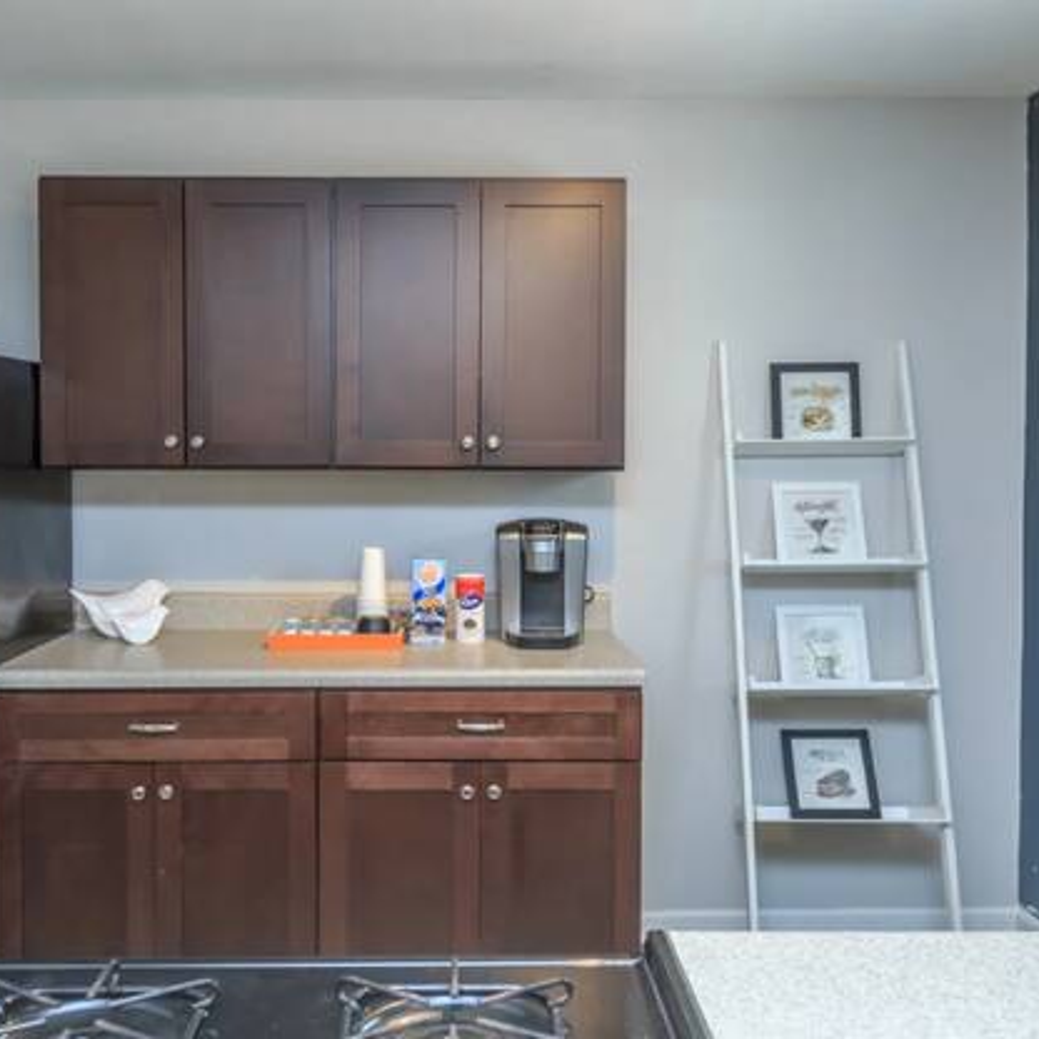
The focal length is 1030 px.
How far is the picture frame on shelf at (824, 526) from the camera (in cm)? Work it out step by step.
Edges: (772, 522), (864, 522)
Physical span ≈ 26.0 cm
Span in the image = 864 − 772 = 92 px
Depth = focal length × physical span ÷ span in the image = 1030 × 26.0 ÷ 92 = 291.1 cm
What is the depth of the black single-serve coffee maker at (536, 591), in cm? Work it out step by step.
Edges: (541, 517), (541, 649)
Physical span ≈ 34.3 cm
Span in the image = 649 − 517 = 132 px
Depth = focal length × physical span ÷ span in the image = 1030 × 34.3 ÷ 132 = 267.6 cm
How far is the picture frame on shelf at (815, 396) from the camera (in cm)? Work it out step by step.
Edges: (770, 401), (860, 401)
Physical span ≈ 25.6 cm
Span in the image = 860 − 770 = 90 px
Depth = focal length × physical span ÷ span in the image = 1030 × 25.6 ÷ 90 = 293.0 cm
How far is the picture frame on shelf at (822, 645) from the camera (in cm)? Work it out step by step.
Edges: (776, 645), (869, 645)
Physical span ≈ 26.3 cm
Span in the image = 869 − 776 = 93 px
Depth = focal length × physical span ÷ span in the image = 1030 × 26.3 ÷ 93 = 291.3 cm
